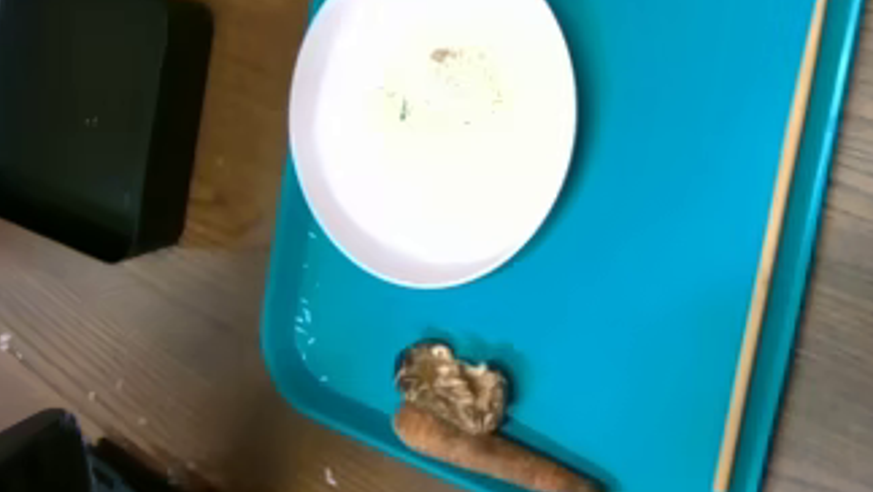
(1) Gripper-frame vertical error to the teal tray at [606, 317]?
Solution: The TCP, moving up or down in the tool frame to center on the teal tray at [606, 317], needs to go 7.4 inches down.
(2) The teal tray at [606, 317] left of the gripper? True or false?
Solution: false
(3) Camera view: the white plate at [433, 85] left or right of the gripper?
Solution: Looks like left.
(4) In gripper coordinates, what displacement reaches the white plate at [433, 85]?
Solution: It's 1.6 inches left, 3.8 inches down and 14.5 inches forward in the gripper's frame.
